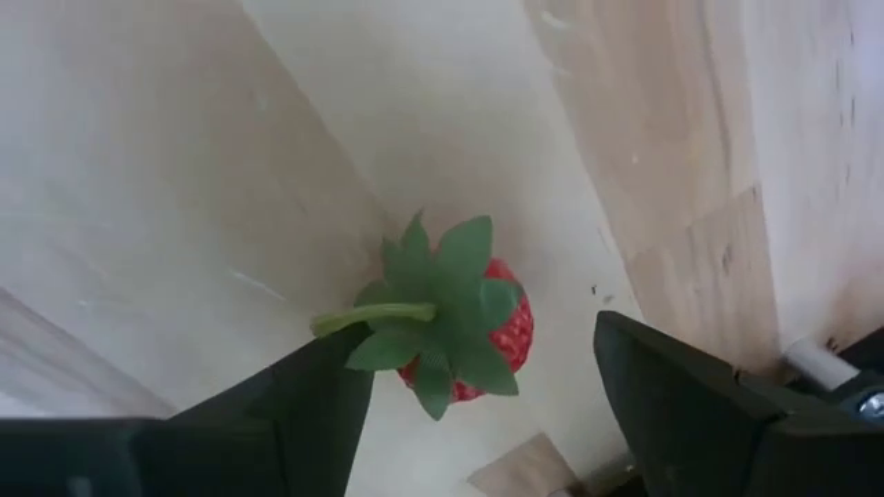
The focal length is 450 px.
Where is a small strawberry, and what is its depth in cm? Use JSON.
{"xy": [446, 309], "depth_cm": 8.6}
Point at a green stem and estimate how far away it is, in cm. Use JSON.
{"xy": [326, 323], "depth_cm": 9.0}
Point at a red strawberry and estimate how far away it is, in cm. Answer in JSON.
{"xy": [511, 337], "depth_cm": 9.3}
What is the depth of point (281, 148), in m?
0.09
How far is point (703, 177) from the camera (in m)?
0.12
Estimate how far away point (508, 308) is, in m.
0.09
